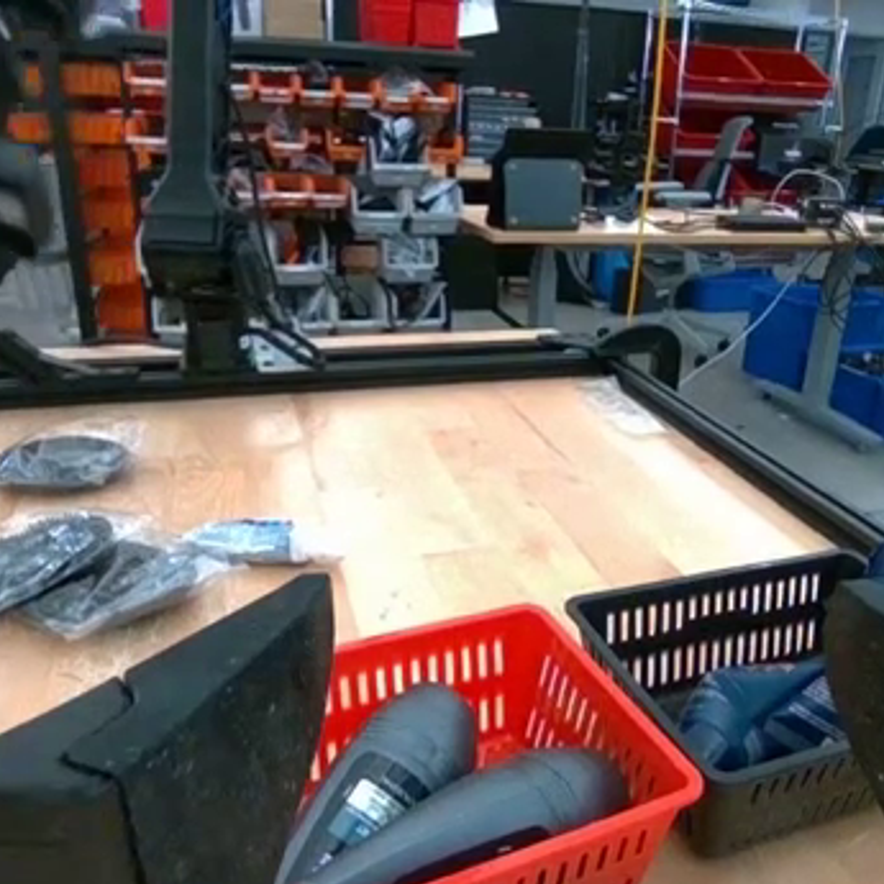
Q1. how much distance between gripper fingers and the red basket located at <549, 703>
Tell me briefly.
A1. Around 8.7 inches, I'd say.

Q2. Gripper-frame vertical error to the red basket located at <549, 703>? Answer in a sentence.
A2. Move the gripper 5.6 inches down.

